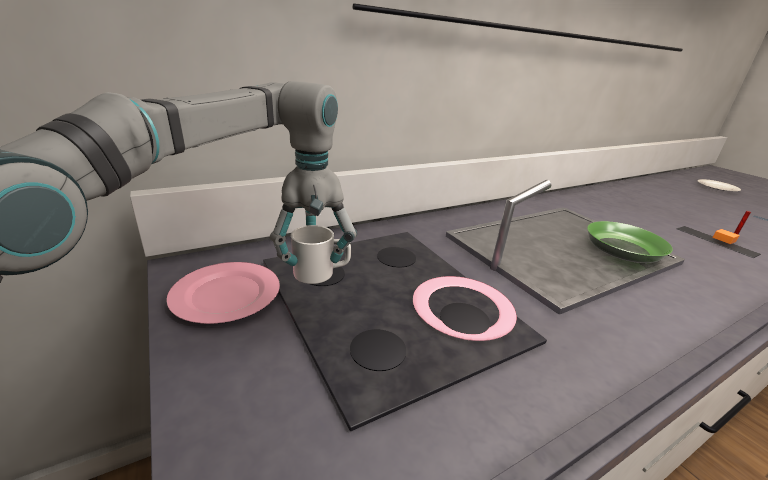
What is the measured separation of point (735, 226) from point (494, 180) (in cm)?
107.8

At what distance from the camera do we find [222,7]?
0.979 metres

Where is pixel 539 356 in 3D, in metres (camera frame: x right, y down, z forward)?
(0.345, 0.259, 0.826)

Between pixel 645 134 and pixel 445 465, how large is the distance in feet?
8.096

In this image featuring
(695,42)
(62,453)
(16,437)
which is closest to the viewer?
(16,437)

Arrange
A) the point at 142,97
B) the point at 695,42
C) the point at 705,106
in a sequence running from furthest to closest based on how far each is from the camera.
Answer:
the point at 705,106 > the point at 695,42 > the point at 142,97

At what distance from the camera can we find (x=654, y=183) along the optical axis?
2137mm

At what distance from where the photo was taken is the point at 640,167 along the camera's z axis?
2.160 metres

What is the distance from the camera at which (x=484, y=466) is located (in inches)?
23.48

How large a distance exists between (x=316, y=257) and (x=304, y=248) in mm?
30

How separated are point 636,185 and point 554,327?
1606mm

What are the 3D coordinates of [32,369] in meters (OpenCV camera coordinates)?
(-1.073, 0.395, 1.135)

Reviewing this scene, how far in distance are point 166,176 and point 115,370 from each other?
0.712m

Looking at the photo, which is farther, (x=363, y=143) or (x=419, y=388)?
(x=363, y=143)

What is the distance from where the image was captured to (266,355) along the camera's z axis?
0.771 metres

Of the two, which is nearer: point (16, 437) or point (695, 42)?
point (16, 437)

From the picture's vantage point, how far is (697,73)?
2.265m

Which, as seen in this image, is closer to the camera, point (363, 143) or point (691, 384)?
point (691, 384)

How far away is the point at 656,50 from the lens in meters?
1.968

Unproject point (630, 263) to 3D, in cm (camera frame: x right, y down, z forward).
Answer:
(80.5, 7.7, 121.5)

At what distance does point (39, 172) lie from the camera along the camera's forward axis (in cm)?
31.5

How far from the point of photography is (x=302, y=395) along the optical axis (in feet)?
2.266

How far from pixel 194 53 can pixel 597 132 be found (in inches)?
77.32
